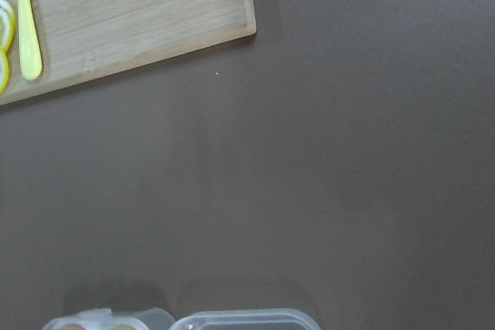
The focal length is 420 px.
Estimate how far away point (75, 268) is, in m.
0.34
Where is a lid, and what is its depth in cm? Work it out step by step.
Location: (266, 321)
Opposite edges: (176, 321), (315, 321)
Size in pixels = 315 − 176 = 139 px
Physical size ≈ 8.8 cm
Depth = focal length × physical size ÷ size in pixels = 420 × 8.8 ÷ 139 = 26.6 cm
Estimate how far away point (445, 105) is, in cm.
25.3
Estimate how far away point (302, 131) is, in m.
0.29
